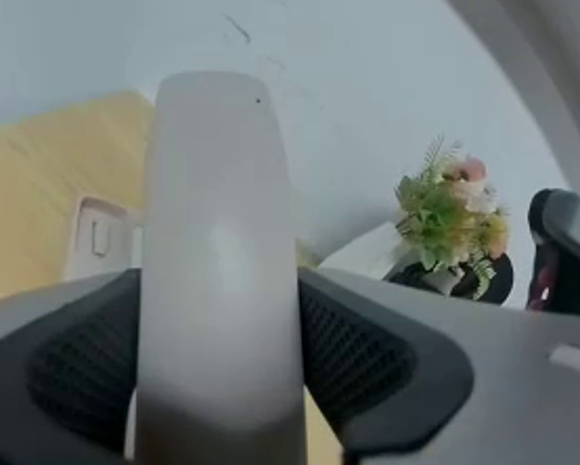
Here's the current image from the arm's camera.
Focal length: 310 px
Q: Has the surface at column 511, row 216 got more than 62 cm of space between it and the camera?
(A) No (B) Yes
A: (B)
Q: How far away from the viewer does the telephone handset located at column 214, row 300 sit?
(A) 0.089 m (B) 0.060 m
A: (A)
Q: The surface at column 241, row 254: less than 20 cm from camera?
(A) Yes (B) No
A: (A)
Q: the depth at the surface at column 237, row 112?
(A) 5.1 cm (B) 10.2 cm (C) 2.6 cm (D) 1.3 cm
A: (B)
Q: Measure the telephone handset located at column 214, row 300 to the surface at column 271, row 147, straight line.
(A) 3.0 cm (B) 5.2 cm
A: (B)
